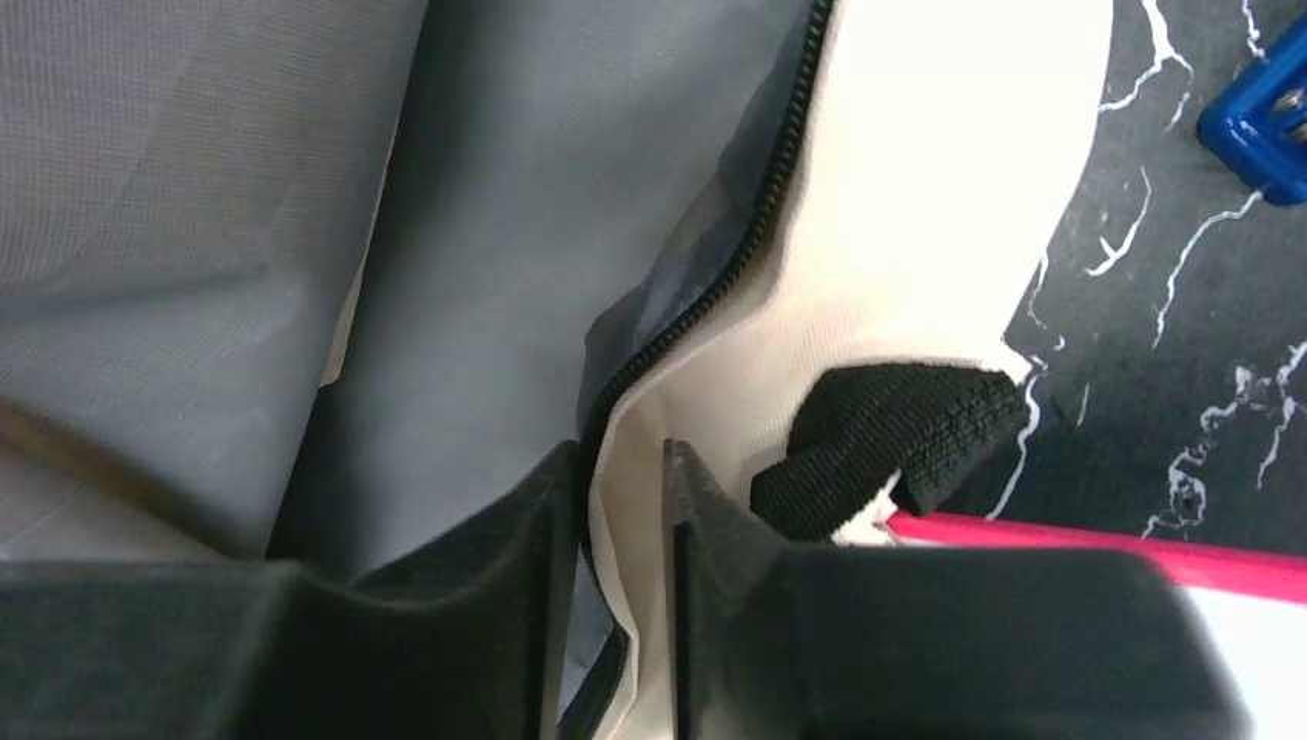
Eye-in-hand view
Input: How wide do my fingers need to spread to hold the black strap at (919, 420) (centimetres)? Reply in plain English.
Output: Maybe 2.9 centimetres.
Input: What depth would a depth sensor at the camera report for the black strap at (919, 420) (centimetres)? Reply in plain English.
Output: About 12.6 centimetres.
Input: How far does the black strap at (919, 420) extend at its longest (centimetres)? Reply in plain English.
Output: 5.2 centimetres or so.
